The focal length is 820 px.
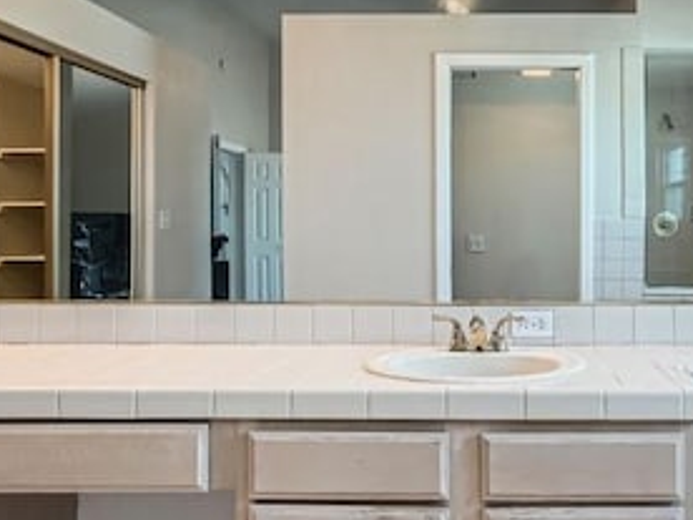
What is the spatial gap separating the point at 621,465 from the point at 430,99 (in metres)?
1.10

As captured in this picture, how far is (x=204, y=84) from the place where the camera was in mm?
2286

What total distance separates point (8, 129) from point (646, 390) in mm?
1836

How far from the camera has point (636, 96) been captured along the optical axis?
2067 mm

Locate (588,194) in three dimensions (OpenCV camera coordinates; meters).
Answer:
(0.64, -0.17, 2.10)

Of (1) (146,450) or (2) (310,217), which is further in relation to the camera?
(2) (310,217)

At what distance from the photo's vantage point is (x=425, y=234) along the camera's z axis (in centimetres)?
220

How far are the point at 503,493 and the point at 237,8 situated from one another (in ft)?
4.75

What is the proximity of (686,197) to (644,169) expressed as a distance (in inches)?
5.2

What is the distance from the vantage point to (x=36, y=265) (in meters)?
2.41

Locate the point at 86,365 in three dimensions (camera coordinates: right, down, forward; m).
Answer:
(-0.57, 0.23, 2.00)

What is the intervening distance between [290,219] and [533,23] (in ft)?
2.74

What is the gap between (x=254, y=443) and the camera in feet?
5.41

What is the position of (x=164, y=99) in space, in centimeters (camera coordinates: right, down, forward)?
(-48, -44, 232)

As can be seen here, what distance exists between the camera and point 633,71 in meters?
2.06

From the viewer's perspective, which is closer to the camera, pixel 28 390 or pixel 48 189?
pixel 28 390

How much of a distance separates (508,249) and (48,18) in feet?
4.60

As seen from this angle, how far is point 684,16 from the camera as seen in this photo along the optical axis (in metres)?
2.04

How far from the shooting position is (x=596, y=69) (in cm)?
208

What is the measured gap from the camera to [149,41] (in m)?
2.33
